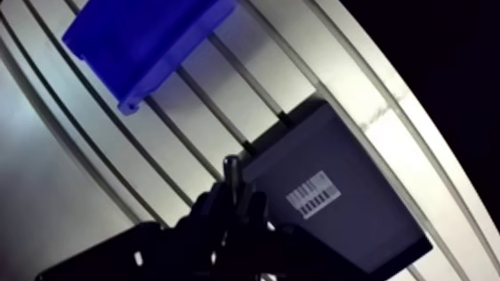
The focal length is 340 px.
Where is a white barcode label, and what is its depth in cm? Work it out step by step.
Location: (311, 195)
Opposite edges: (295, 208), (332, 181)
Apparent size = √((332 - 295)² + (208 - 181)²) = 46 px
True size ≈ 5.1 cm
Depth = focal length · true size / apparent size = 340 · 5.1 / 46 = 37.7 cm
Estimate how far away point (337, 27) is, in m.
0.332
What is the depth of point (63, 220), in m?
0.391
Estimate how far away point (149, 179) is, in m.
0.380
